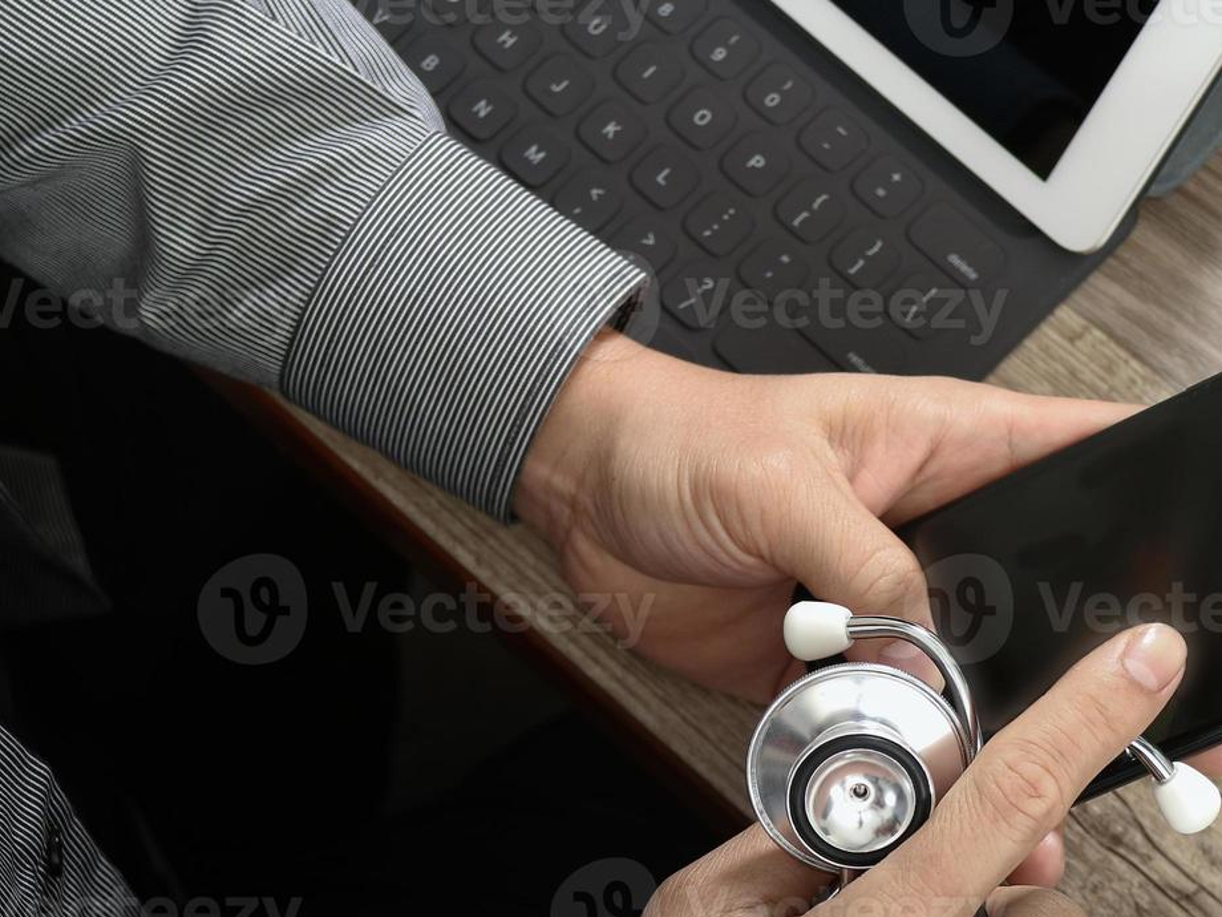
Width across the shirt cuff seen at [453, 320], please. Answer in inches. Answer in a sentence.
My estimate is 2.9 inches.

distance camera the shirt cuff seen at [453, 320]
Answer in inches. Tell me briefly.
17.4 inches, roughly.

